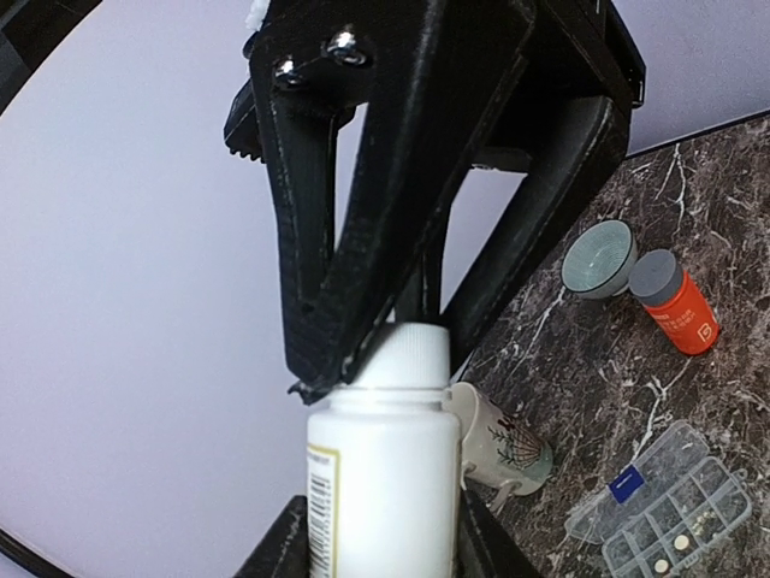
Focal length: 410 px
- how much sideways and how much vertical for the gripper to target the white bottle at pixel (x=383, y=446)
Use inches.
= 0.0 left; 1.2 up
- Can you tell me the distance from the gripper's fingers to the orange bottle at pixel (x=664, y=288)? Use inches.
= 12.2
